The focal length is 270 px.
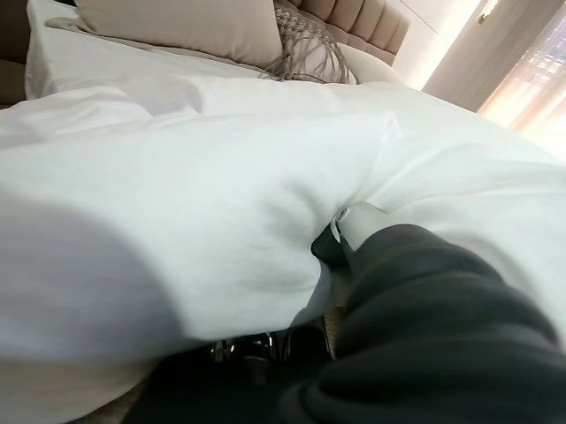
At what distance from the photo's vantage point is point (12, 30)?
2.197 feet

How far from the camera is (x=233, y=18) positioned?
77.0 cm

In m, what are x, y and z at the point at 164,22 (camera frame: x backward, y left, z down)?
(-0.644, 0.264, -0.450)

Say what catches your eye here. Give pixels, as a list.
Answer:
- headboard [354,17]

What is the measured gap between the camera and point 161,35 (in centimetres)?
64.4

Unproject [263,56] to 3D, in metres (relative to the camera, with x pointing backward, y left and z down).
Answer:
(-0.856, 0.045, -0.494)

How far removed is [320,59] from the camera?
0.949 metres

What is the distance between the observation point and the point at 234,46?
0.787 meters

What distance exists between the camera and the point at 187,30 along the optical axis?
2.246ft

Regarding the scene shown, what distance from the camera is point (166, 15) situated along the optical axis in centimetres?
64.5

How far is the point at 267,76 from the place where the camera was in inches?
33.28
